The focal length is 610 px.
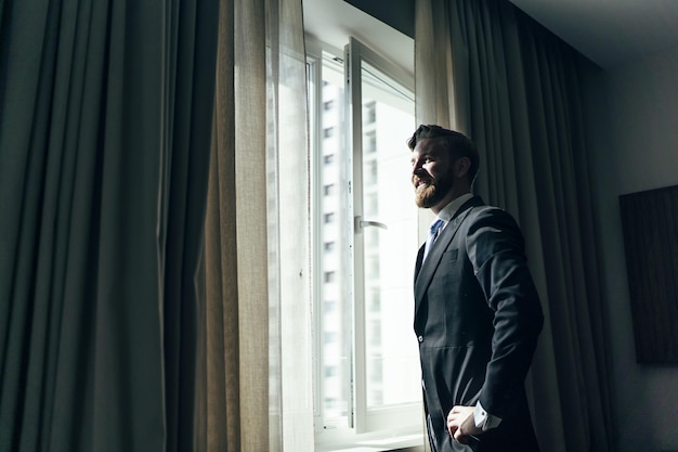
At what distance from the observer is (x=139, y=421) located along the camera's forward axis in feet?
4.26

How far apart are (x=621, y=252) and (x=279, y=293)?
7.82 feet

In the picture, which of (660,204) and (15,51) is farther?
(660,204)

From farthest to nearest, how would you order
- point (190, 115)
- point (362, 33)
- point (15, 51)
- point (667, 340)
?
point (667, 340) > point (362, 33) > point (190, 115) > point (15, 51)

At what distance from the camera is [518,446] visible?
1489 millimetres

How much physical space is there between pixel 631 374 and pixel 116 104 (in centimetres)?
294

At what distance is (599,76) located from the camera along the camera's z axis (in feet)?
11.7

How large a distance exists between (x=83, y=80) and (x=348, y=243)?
1.25 m

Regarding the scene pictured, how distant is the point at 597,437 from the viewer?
2877mm

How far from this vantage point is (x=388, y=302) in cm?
268

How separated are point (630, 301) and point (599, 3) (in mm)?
1536

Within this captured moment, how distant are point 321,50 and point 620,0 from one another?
55.1 inches

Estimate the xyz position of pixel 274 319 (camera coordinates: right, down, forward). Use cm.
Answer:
(-18, 26, 171)

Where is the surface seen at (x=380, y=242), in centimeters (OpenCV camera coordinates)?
(18, 7, 264)

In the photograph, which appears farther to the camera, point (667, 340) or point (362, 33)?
point (667, 340)

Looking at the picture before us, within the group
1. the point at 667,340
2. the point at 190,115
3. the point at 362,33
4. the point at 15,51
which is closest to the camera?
the point at 15,51

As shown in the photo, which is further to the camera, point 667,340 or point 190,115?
point 667,340

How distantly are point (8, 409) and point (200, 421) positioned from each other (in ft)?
1.38

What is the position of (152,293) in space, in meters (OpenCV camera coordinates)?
(-0.41, 0.15, 1.35)

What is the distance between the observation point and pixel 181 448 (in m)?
1.39

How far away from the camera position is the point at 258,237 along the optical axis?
168cm

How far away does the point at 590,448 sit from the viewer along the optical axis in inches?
113

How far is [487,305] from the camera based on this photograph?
5.15 ft
